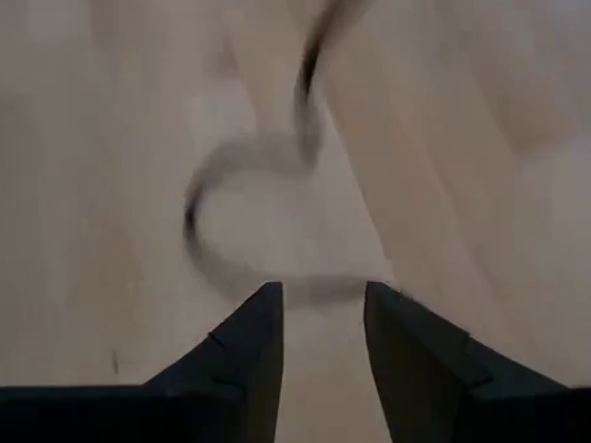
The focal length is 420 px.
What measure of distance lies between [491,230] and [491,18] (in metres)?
0.14

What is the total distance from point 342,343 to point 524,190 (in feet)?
0.41

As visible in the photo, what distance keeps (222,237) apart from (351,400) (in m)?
0.11

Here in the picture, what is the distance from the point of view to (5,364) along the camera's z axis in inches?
8.67

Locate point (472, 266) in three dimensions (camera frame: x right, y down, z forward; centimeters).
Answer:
(9.0, 2.3, 21.6)

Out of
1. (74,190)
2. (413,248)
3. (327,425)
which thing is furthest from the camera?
(74,190)

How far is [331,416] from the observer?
0.20 m

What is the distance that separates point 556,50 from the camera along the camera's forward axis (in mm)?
248

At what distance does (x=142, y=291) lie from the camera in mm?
226

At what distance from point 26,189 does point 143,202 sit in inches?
2.98

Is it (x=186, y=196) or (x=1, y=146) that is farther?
(x=1, y=146)

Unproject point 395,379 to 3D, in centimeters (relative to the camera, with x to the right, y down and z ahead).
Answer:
(2.1, 3.3, 8.8)

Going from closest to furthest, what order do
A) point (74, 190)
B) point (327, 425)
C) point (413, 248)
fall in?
point (327, 425), point (413, 248), point (74, 190)

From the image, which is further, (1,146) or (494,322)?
(1,146)

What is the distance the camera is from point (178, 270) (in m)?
0.23

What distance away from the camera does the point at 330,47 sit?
0.26m

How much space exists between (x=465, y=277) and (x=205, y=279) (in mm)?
135

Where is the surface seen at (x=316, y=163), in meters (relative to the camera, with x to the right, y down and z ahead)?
(0.012, -0.033, 0.240)

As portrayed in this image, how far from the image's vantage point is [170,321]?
0.22 meters

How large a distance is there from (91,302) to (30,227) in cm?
6.2

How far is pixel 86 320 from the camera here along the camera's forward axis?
22.4cm

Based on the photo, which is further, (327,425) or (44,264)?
(44,264)

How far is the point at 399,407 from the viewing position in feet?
0.28
